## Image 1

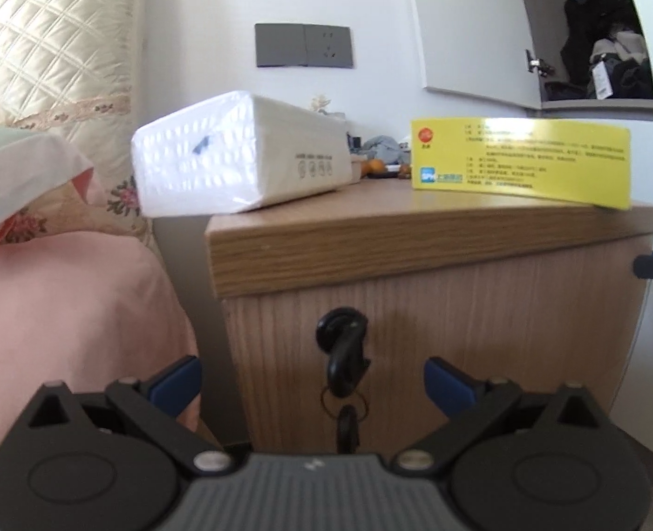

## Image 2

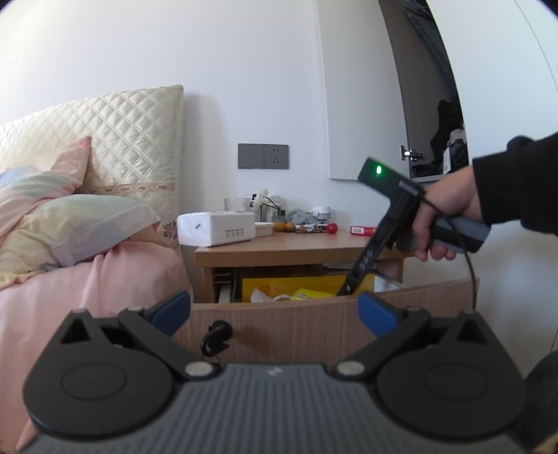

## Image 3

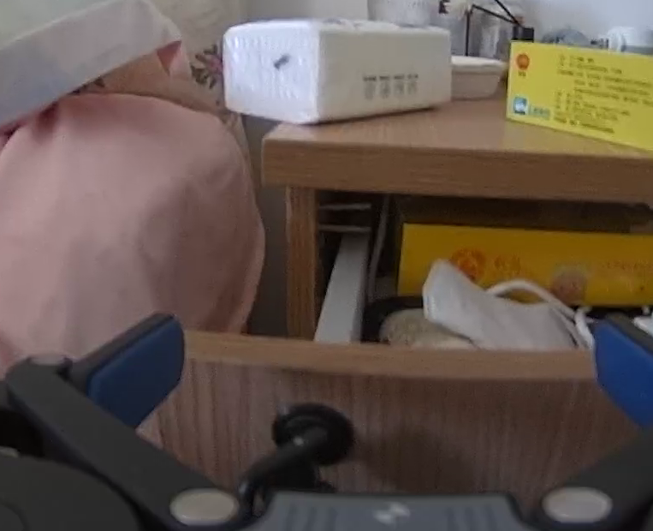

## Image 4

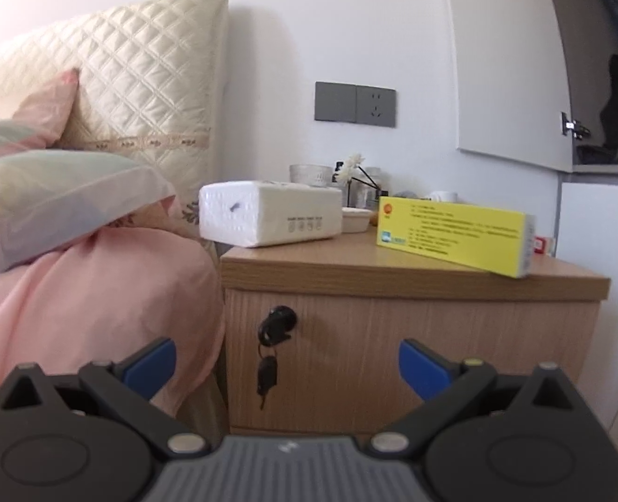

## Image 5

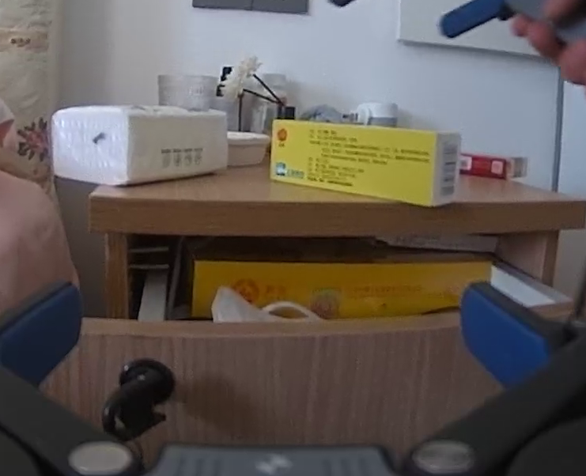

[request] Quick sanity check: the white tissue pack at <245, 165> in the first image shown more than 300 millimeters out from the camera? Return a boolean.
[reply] False
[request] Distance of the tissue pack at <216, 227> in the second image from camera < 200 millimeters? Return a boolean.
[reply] False
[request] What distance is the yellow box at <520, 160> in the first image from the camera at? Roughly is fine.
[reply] The yellow box at <520, 160> in the first image sits about 195 millimeters away.
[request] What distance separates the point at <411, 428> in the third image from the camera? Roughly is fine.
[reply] I'd say 179 millimeters.
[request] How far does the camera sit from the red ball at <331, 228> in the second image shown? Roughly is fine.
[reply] The red ball at <331, 228> in the second image shown sits about 672 millimeters away.
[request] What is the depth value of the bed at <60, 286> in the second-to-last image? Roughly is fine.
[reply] The depth is 221 millimeters.
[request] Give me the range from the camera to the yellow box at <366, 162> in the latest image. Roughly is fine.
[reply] It's roughly 443 millimeters from the lens.
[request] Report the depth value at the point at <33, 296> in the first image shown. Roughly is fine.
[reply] Roughly 144 millimeters from the viewpoint.
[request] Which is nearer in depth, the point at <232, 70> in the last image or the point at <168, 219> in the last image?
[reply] That would be the point at <168, 219> in the last image.
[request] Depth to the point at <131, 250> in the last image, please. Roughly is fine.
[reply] Estimated at 443 millimeters.
